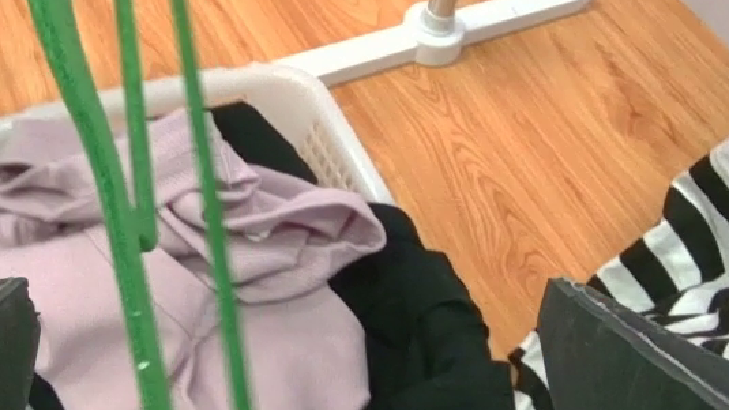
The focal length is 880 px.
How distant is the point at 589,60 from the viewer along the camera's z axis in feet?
2.779

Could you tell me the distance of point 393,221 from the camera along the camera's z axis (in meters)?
0.558

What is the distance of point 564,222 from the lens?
0.726 meters

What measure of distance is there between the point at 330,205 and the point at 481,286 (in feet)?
0.766

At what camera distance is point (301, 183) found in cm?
53.3

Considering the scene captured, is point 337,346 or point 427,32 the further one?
point 427,32

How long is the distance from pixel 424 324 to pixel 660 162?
35.2 centimetres

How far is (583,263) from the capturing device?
2.313ft

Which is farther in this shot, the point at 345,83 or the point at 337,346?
the point at 345,83

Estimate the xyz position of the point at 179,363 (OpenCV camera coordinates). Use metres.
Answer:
(-0.095, 0.081, 0.443)

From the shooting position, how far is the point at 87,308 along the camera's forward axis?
1.419ft

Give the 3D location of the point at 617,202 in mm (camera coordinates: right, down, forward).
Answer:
(208, -3, 748)

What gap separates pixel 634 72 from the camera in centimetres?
84.8

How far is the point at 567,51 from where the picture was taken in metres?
0.850

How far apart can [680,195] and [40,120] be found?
16.27 inches

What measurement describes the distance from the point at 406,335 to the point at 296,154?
141mm

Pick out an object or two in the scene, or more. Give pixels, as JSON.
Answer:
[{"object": "green wires", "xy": [138, 304]}]

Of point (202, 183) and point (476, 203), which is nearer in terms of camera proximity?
point (202, 183)
